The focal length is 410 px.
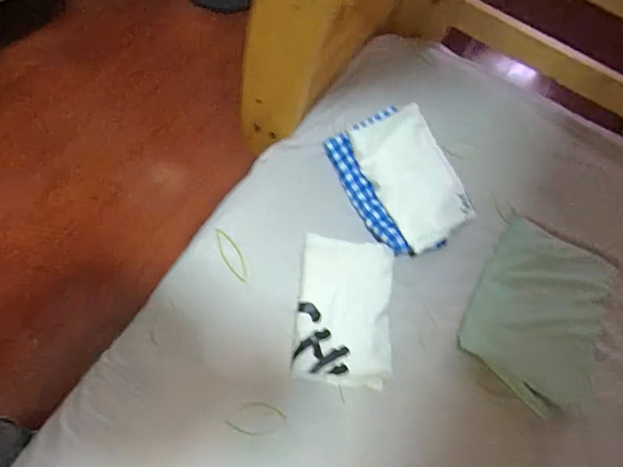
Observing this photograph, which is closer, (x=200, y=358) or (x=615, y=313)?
(x=200, y=358)

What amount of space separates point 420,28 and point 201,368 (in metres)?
0.773

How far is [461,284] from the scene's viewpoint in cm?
62.0

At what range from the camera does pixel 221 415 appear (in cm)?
51.6

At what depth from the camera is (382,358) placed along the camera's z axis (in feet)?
1.840

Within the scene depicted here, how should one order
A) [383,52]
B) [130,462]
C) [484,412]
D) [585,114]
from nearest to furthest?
1. [130,462]
2. [484,412]
3. [383,52]
4. [585,114]

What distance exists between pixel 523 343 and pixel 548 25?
64.8 centimetres

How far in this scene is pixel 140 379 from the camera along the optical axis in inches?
20.15

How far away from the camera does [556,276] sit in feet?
2.063

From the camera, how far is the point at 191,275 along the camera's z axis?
0.579m

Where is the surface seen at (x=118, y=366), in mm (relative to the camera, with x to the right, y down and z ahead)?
(-241, 166, 512)

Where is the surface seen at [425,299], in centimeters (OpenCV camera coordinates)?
(17.0, 9.8, 60.7)

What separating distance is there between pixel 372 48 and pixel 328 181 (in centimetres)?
27.3

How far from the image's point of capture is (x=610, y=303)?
610 mm

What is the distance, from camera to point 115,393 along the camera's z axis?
49.7 cm

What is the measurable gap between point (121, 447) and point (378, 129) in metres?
0.567

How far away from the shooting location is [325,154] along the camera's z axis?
0.670 m

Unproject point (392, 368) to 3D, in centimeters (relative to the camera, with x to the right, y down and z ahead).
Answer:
(11.1, 18.5, 55.9)

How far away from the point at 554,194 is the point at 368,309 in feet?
1.535

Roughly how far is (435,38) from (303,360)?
0.720m

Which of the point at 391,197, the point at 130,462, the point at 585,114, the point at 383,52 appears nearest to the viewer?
the point at 130,462

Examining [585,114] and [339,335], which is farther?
[585,114]
